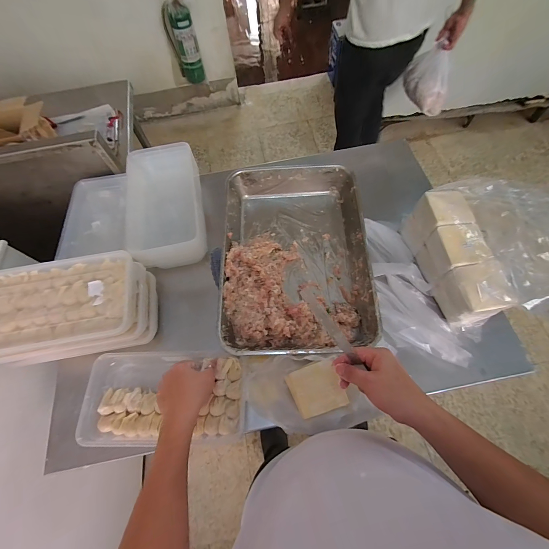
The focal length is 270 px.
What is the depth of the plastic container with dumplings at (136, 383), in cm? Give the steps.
Edge pixels: (82, 402), (245, 401)
Real size ~ 34.9 cm
Size in pixels = sqrt((245 - 82)**2 + (402 - 401)**2) = 163 px
Depth = focal length * real size / size in pixels = 270 * 34.9 / 163 = 57.8 cm
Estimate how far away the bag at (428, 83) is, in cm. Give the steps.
Edge pixels: (436, 42), (430, 116)
Real size ~ 34.3 cm
Size in pixels = sqrt((436 - 430)**2 + (116 - 42)**2) = 74 px
Depth = focal length * real size / size in pixels = 270 * 34.3 / 74 = 125.1 cm
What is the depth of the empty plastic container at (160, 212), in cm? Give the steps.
Edge pixels: (165, 144), (165, 268)
Real size ~ 32.0 cm
Size in pixels = 268 - 144 = 124 px
Depth = focal length * real size / size in pixels = 270 * 32.0 / 124 = 69.7 cm
